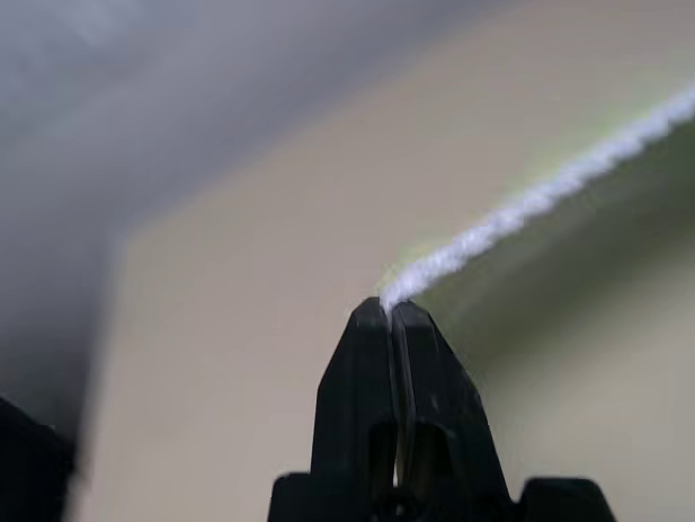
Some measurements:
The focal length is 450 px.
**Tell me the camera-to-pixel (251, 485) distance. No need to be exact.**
13 inches or so.

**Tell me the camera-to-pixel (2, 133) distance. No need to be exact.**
29 inches or so.

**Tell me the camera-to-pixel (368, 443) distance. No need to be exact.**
3 inches or so.

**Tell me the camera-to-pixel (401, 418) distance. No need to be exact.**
3 inches or so.

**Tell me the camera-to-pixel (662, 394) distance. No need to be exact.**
10 inches or so.

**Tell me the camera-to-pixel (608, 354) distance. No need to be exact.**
11 inches or so.

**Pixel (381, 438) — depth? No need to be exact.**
It's roughly 3 inches from the lens.

